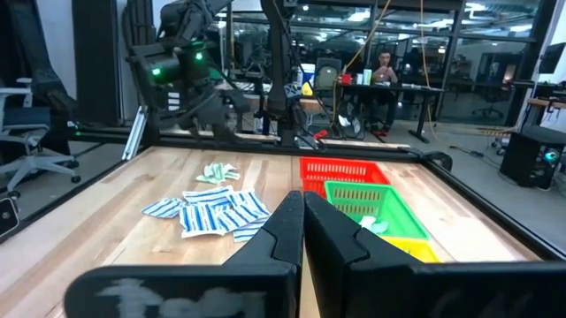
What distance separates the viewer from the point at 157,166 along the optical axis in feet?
2.09

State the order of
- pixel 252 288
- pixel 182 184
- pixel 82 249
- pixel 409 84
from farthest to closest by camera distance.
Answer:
1. pixel 409 84
2. pixel 182 184
3. pixel 82 249
4. pixel 252 288

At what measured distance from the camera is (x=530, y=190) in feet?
8.71

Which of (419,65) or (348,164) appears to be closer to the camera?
(348,164)

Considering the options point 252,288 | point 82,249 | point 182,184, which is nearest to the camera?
point 252,288

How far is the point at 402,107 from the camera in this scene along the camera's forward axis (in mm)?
4070

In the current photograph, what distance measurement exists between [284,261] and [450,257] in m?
0.42

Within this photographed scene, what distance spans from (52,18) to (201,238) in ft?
13.05

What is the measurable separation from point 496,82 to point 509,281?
5.27 meters

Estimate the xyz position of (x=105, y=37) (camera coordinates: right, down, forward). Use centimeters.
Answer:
(-199.3, -134.7, 323.6)

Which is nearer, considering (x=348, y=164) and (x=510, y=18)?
(x=348, y=164)

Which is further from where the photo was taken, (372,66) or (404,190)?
(372,66)

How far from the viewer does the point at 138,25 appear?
67.8 centimetres

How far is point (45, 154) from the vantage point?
2465mm

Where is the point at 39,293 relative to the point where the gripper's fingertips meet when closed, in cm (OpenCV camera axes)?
(-25.9, 12.2, 18.4)

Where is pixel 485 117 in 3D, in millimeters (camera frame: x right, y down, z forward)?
(3048, -577, 4276)

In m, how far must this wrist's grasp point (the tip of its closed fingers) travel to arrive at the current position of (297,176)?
0.53

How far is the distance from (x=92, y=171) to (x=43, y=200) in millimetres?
482

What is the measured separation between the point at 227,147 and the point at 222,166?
0.13 meters

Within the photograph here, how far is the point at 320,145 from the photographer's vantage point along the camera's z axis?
0.79m

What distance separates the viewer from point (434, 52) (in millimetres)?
3999

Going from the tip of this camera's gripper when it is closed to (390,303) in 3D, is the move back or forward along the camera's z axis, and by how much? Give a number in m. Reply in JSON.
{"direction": "back", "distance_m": 0.064}

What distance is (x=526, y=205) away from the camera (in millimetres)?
2338

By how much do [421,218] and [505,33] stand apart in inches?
195.34

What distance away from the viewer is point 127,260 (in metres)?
0.35

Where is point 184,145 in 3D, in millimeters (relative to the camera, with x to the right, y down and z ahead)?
(-261, -30, 772)

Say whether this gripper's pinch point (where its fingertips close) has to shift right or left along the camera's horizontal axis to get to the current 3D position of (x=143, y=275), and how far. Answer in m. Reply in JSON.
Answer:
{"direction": "left", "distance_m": 0.027}
